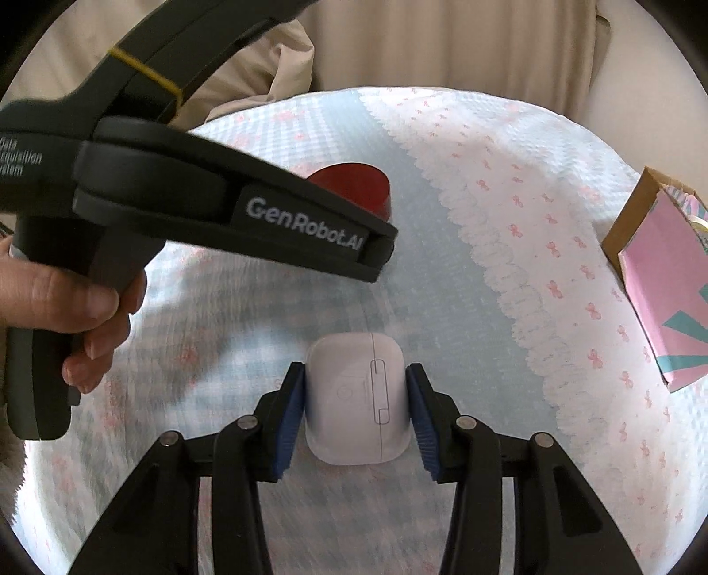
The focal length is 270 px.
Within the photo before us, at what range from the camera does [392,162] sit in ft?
0.843

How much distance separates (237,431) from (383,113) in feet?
1.351

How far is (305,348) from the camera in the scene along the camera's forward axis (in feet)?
0.475

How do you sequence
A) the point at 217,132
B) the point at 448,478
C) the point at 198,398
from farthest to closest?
the point at 217,132 > the point at 198,398 > the point at 448,478

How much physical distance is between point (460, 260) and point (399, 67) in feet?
1.819

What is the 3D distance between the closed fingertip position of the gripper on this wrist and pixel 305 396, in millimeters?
30

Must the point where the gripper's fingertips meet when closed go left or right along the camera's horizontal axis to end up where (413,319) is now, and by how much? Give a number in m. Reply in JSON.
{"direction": "right", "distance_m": 0.035}

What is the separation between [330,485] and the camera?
103 millimetres

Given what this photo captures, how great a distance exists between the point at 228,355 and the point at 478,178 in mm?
263

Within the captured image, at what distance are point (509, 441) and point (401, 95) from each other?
19.47 inches

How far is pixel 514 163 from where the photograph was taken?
9.54 inches

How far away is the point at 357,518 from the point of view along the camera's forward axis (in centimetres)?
9.3

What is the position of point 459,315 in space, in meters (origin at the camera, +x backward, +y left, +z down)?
(-0.160, -0.067, 0.012)

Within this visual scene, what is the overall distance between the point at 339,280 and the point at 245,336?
6.9cm

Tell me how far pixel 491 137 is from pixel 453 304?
0.888 ft

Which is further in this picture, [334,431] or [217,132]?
[217,132]

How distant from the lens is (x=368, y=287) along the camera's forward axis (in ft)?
0.562

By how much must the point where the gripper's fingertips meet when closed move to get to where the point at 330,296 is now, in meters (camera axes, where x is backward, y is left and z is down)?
(-0.037, 0.015, -0.036)

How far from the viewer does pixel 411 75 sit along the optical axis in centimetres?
46.0

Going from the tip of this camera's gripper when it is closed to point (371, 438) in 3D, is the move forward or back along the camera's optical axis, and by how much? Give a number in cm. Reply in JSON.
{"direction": "back", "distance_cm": 3.2}

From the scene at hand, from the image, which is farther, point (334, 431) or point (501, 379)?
point (501, 379)

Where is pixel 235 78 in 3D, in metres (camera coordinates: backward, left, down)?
(-0.405, 0.256, -0.472)

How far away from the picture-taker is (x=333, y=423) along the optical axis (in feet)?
0.329

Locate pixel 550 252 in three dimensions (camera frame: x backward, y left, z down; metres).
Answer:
(-0.177, -0.162, -0.035)

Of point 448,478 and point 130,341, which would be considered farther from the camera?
point 130,341

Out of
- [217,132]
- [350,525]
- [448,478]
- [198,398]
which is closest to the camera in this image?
[448,478]

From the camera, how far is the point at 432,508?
96mm
